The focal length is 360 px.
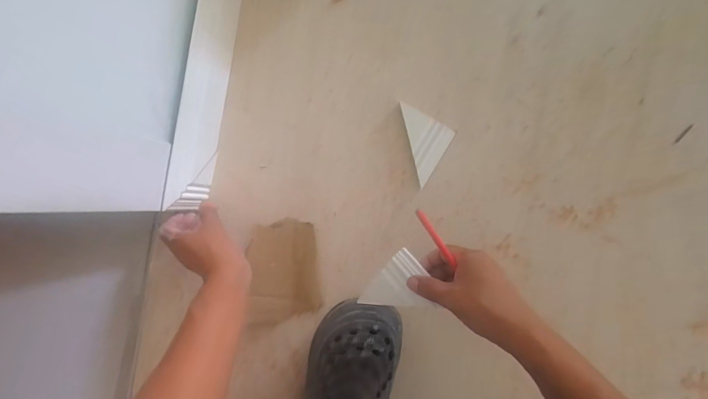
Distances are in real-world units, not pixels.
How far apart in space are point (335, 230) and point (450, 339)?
8.80 inches

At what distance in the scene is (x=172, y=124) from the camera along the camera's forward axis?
1.516 feet

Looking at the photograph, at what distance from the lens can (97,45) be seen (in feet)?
1.299

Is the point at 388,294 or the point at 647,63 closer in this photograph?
the point at 388,294

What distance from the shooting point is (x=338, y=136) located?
0.546 meters

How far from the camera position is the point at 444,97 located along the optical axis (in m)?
0.524

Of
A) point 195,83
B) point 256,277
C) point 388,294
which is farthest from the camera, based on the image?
point 256,277

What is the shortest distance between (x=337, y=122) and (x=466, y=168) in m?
0.200

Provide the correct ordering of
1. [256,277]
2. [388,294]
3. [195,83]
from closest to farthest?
1. [388,294]
2. [195,83]
3. [256,277]

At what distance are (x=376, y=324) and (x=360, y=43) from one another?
15.73 inches

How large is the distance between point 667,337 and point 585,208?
0.185 meters

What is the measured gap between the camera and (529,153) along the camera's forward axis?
50.8cm

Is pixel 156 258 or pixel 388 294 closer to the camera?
pixel 388 294

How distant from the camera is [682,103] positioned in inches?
18.90

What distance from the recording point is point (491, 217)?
51.0cm

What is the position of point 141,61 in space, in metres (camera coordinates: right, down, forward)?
(-0.251, -0.164, 0.431)

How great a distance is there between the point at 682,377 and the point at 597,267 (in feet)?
0.519

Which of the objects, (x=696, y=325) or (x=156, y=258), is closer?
(x=696, y=325)

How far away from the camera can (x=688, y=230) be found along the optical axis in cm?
45.9

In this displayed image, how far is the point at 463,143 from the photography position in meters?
0.519

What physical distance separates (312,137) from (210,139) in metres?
0.145

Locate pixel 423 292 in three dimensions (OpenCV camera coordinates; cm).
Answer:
(7.5, 9.9, 38.8)

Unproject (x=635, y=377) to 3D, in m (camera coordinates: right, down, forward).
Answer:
(0.359, 0.227, 0.464)
